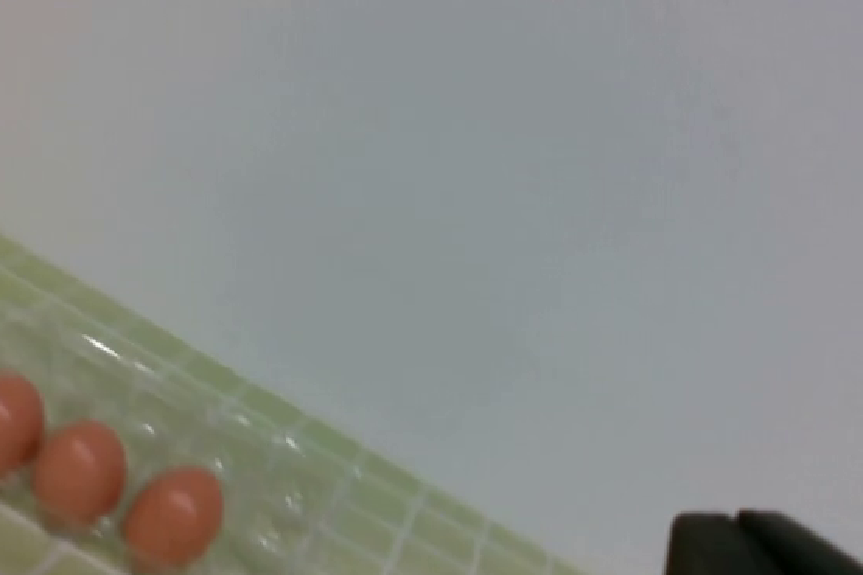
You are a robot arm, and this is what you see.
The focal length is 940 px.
The distance between the camera and the tray comes out to 57.5 centimeters.
The estimated width of one of the eggs is 4.5 centimeters.
The eggs lie at roughly 41.9 centimeters from the camera.
